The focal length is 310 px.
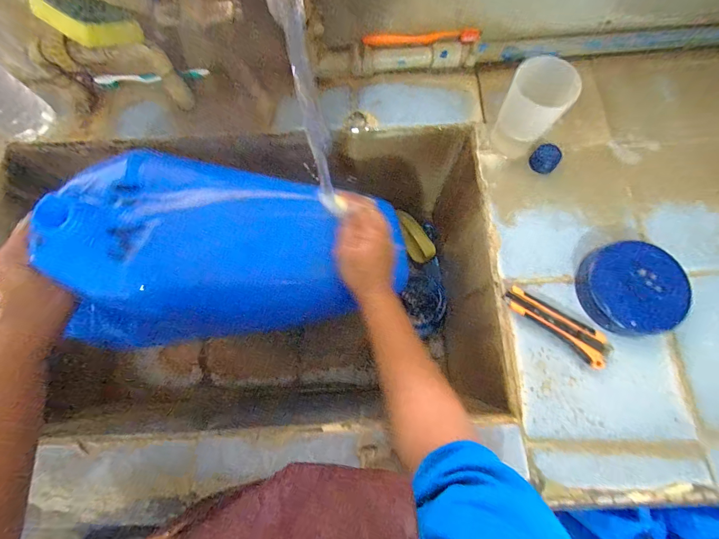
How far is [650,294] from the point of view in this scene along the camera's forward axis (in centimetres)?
38.3

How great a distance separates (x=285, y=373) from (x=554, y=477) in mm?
501

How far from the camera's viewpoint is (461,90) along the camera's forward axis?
50.6 cm

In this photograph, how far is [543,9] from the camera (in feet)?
1.549

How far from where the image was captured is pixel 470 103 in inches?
19.67

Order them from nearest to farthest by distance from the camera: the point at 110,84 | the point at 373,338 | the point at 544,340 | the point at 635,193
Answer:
the point at 373,338 → the point at 544,340 → the point at 635,193 → the point at 110,84

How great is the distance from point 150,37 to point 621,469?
0.807m

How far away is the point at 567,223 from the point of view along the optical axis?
442mm

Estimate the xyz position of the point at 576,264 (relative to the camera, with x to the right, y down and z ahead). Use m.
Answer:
(0.290, -0.007, 0.418)

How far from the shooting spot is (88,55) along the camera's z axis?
430mm

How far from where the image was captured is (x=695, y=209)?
0.431m

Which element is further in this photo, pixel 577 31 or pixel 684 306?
pixel 577 31

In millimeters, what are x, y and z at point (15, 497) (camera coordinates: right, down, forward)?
(-296, 196, 270)

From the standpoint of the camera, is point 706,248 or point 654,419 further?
point 706,248

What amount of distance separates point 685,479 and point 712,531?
2.680 ft

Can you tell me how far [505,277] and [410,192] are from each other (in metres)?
0.335

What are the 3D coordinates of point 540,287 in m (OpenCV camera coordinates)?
(0.238, 0.024, 0.411)

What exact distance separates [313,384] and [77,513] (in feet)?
1.265

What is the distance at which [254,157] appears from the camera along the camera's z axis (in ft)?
1.731

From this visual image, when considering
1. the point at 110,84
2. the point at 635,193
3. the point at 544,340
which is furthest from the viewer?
the point at 110,84

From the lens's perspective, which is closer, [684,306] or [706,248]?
[684,306]

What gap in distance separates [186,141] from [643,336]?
70.8 cm

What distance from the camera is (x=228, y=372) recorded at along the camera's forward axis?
26.50 inches
